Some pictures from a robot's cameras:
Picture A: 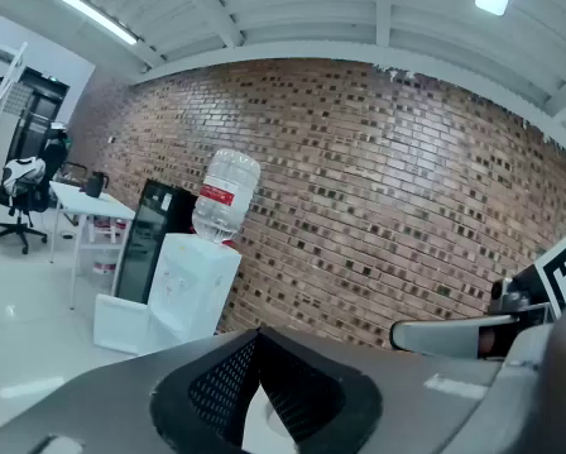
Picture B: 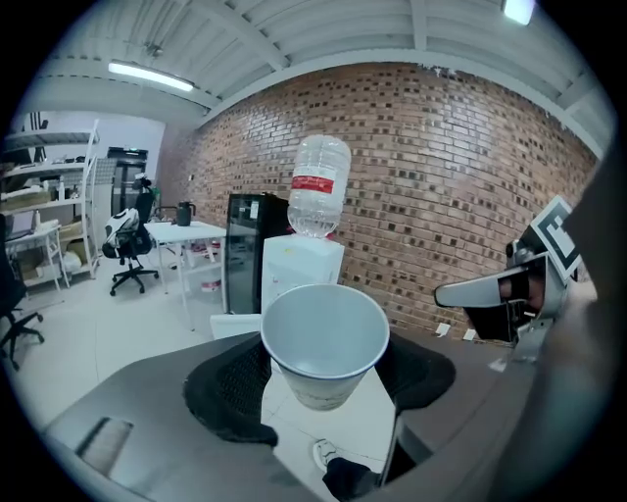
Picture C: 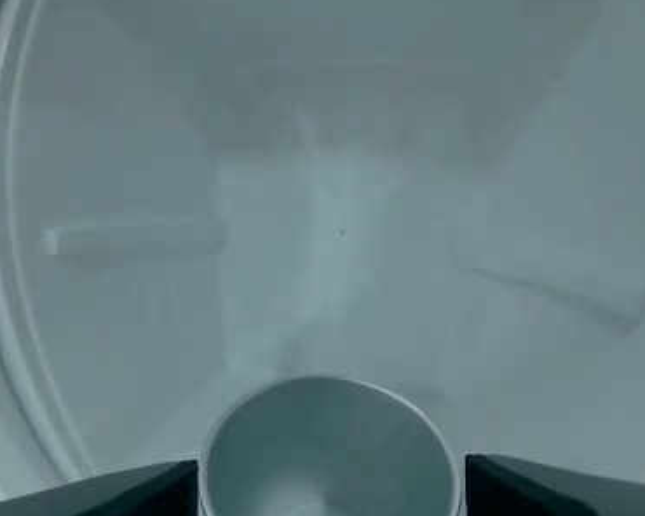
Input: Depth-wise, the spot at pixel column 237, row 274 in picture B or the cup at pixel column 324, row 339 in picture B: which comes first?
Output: The cup at pixel column 324, row 339 in picture B.
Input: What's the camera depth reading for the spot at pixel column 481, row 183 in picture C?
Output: The depth is 210 millimetres.
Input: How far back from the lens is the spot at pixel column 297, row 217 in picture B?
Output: It's roughly 585 millimetres from the lens.
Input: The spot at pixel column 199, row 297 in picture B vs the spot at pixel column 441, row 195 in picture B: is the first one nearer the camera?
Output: No.
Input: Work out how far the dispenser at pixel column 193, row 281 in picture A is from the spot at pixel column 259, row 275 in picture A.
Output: Roughly 551 millimetres in a straight line.
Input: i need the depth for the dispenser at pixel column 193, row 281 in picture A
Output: 700 millimetres or so.
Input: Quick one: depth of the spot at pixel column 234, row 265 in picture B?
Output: The depth is 978 millimetres.
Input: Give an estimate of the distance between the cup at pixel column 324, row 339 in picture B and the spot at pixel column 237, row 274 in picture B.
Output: Looks like 1039 millimetres.
